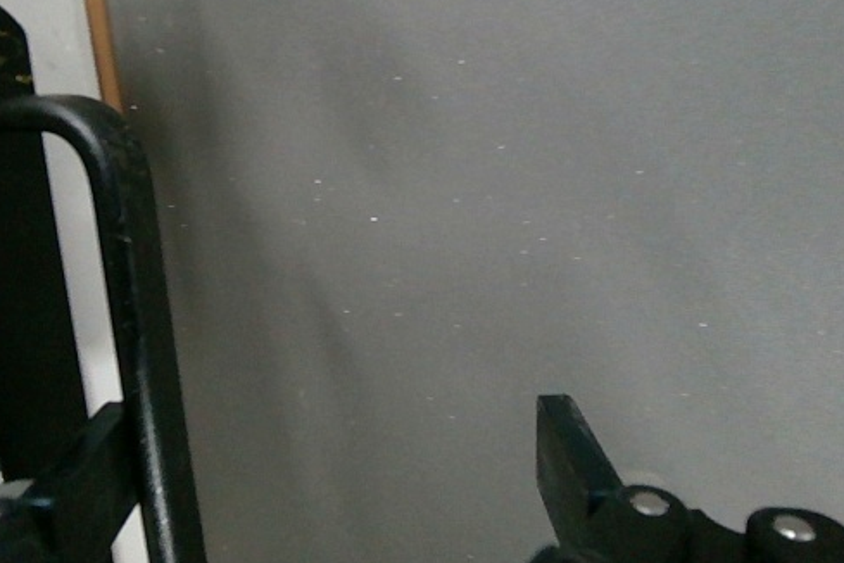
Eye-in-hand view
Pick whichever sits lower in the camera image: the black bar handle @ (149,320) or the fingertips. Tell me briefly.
In the camera image, the fingertips appear lower than the black bar handle @ (149,320).
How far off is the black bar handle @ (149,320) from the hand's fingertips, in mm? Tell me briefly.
Straight-line range from the fingertips to the black bar handle @ (149,320): 60 mm.
